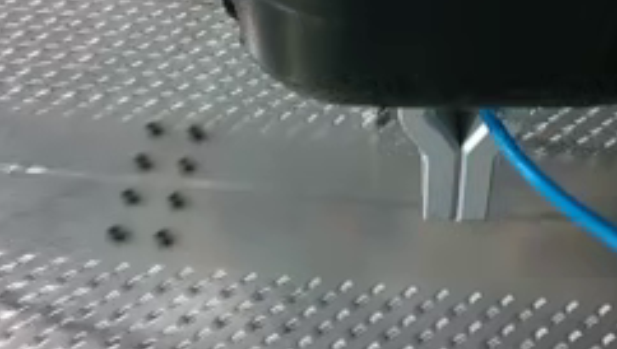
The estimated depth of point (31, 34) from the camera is 645 mm.
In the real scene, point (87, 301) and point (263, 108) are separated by 187 mm, point to point.
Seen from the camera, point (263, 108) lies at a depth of 585 mm.
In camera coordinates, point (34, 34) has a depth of 644 mm.
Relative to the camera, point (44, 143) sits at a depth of 570 mm.
